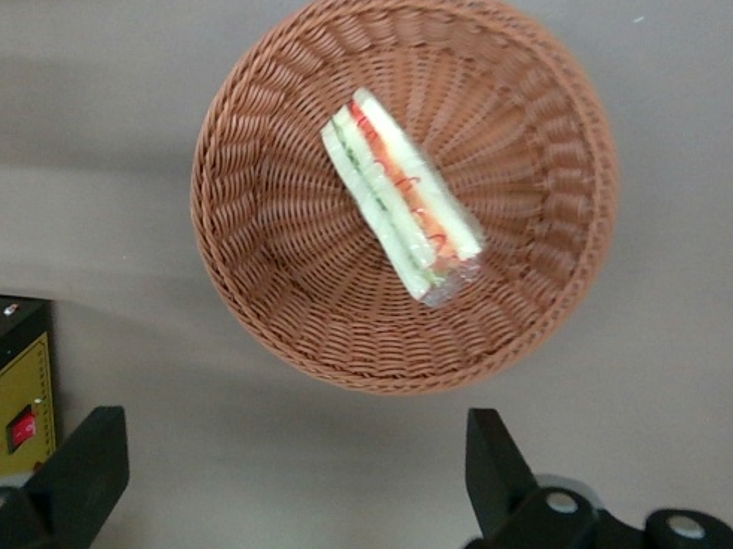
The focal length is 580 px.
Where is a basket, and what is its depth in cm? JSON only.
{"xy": [267, 254], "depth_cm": 45.9}
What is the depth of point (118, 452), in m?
0.146
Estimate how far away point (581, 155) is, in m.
0.395
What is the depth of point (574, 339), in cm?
48.5
